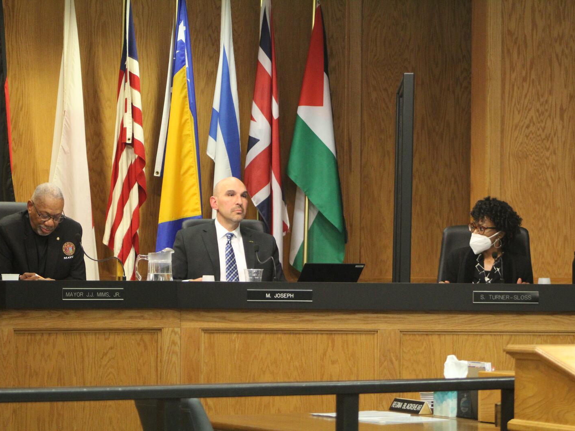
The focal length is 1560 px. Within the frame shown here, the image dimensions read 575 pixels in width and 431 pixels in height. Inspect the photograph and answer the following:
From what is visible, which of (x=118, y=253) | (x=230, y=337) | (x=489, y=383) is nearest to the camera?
(x=489, y=383)

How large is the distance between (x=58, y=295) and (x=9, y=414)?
2.61 ft

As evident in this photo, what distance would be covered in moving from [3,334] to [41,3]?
491cm

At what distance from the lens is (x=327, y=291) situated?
647 centimetres

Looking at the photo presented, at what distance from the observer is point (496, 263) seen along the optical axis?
323 inches

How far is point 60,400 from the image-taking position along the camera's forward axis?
2.15m

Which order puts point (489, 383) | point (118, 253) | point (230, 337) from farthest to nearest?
point (118, 253) > point (230, 337) > point (489, 383)

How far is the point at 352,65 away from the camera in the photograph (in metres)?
11.1

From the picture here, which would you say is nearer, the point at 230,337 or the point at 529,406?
the point at 529,406

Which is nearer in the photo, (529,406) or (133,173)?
(529,406)

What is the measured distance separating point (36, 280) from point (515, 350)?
3.51 meters

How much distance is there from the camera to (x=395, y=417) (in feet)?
13.8

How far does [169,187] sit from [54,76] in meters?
1.11

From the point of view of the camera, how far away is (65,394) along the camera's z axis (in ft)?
7.10

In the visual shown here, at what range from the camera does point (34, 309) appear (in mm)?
6086

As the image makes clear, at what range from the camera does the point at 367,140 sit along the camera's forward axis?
11221 mm

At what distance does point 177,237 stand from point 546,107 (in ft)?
10.7

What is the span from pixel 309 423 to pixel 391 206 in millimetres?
7493

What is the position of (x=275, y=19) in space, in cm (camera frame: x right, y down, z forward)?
(-9, -139, 1109)

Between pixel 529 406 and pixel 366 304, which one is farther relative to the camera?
pixel 366 304

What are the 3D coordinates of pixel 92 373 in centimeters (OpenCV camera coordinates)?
(-76, 62, 610)

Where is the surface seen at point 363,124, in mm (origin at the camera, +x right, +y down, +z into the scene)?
(546, -656, 11199)

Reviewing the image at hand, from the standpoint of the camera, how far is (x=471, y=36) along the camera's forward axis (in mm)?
11266
